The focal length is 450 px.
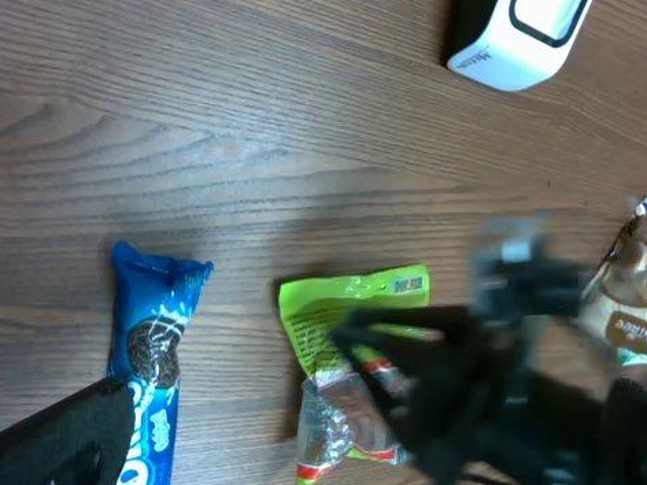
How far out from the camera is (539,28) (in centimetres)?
33.6

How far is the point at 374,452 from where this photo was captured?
34.8 cm

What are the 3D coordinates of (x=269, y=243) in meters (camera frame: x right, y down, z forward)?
(-0.040, 0.001, 0.338)

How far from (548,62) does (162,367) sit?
1.213 feet

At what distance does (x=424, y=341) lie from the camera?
0.800 feet

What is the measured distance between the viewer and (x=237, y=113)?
319 mm

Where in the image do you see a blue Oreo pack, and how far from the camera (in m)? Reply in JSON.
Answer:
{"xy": [147, 367], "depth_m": 0.274}

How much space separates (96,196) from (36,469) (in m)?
0.250

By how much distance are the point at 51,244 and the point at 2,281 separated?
0.033 m

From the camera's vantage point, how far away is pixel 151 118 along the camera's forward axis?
0.977ft

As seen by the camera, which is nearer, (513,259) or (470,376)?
(513,259)

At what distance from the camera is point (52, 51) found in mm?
273

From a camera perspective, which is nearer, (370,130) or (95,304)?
(95,304)

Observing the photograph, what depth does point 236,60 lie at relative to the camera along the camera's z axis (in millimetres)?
314

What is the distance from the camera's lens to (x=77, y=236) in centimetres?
28.9

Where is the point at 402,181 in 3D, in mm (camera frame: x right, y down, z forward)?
(68, -52, 378)

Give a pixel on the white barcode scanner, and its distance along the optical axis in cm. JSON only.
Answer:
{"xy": [524, 40], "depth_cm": 33.6}

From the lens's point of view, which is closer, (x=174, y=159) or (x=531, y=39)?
(x=174, y=159)

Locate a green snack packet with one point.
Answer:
(352, 306)

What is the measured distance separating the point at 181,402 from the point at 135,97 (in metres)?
0.209
